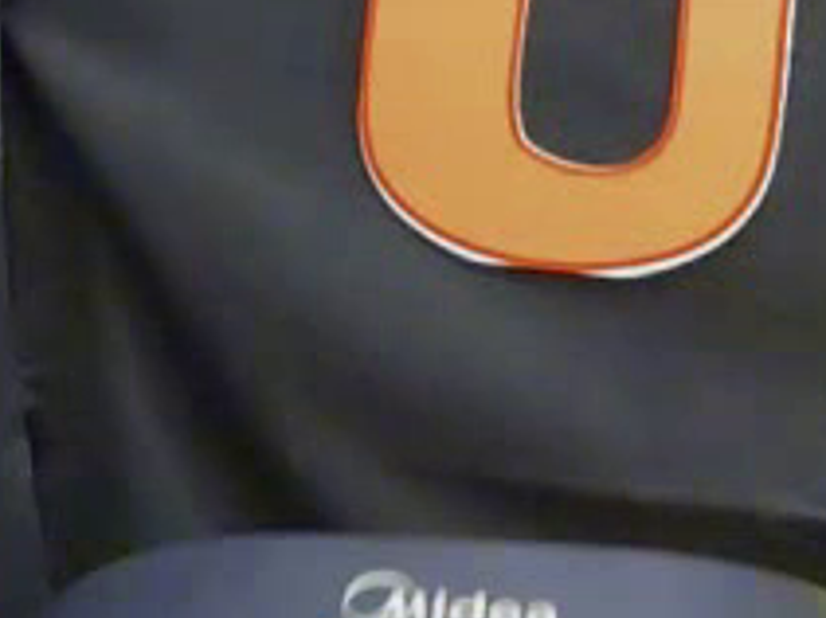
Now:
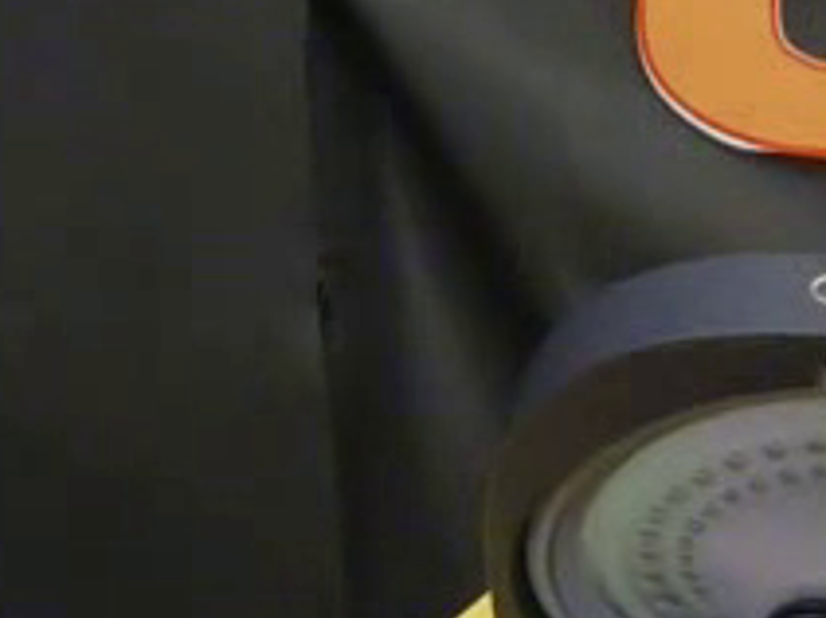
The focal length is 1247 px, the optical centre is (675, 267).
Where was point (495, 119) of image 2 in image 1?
[208, 225]
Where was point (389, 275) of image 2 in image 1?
[107, 398]
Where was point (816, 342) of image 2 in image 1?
out of view
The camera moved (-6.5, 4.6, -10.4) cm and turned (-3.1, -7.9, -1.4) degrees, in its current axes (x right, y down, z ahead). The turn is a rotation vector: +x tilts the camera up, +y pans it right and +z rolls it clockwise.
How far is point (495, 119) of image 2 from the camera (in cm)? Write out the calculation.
Match in image 1: (208, 225)
Lens distortion: too large to triangulate
Estimated depth ≈ 95.4 cm
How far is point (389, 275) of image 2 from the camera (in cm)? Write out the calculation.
Match in image 1: (107, 398)
Lens distortion: too large to triangulate
Estimated depth ≈ 101.5 cm
